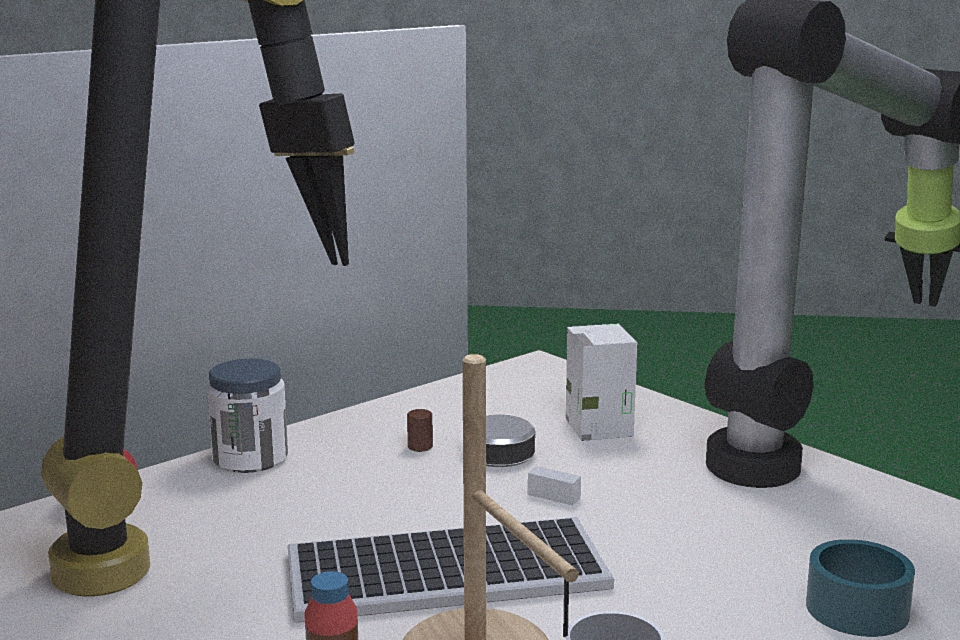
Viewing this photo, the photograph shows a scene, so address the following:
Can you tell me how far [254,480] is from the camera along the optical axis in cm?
140.0

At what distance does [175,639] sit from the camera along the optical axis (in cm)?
108.6

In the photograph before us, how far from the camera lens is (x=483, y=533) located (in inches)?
39.79

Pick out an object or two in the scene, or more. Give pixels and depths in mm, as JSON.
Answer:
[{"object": "jar", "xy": [247, 415], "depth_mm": 1392}]

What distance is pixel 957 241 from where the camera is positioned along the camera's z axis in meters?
1.523

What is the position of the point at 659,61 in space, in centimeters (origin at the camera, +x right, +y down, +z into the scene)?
(61.4, -88.4, 418.5)

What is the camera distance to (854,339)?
413.6cm

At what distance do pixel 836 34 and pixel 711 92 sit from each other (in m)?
3.008

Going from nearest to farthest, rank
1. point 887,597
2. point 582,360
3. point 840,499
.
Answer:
point 887,597, point 840,499, point 582,360

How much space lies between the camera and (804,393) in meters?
1.377

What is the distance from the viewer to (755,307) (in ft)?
4.391

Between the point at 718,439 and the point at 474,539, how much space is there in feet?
1.640

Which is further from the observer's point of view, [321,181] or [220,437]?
[220,437]

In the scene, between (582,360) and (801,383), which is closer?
(801,383)

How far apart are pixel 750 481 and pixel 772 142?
1.240 feet

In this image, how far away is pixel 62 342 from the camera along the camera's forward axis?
1.521m

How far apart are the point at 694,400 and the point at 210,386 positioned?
2.391m

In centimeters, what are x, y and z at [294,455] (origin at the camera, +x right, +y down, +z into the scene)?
(-22.2, 16.2, 146.6)
